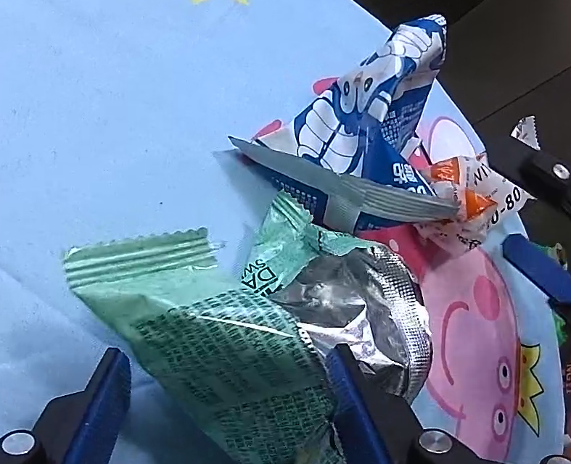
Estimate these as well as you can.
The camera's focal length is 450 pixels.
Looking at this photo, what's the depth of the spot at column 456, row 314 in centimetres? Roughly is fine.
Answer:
About 22 cm
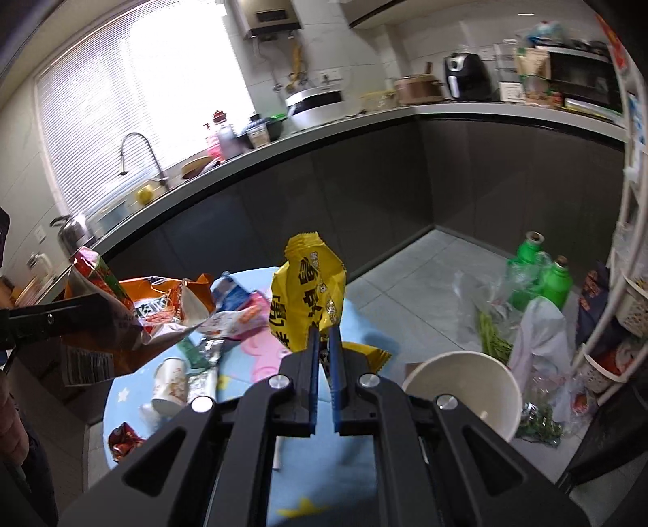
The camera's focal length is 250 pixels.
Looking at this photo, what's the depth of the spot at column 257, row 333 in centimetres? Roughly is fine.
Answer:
About 40 cm
